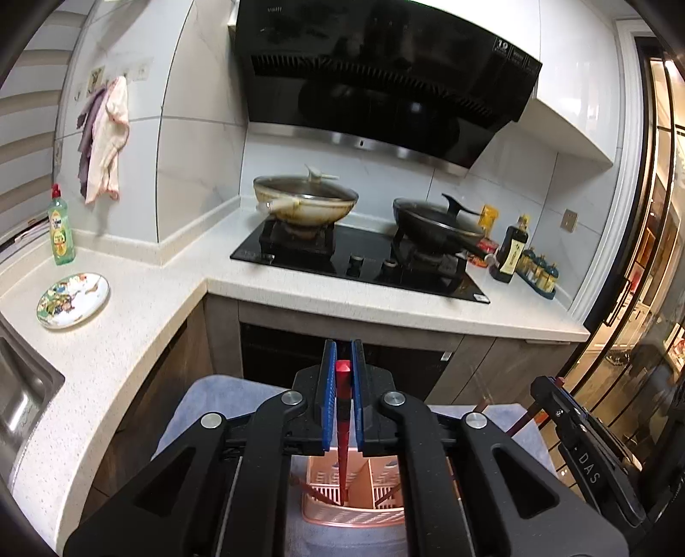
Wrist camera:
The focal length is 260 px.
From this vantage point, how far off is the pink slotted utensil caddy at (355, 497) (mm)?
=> It's about 212 mm away.
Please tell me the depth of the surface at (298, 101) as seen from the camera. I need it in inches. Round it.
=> Somewhere near 30 in.
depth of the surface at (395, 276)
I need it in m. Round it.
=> It's 0.74 m away.
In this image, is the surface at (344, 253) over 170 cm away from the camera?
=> no
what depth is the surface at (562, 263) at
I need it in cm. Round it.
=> The depth is 89 cm.
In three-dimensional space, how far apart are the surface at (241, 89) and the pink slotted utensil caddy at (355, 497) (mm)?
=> Just about 1100 mm.
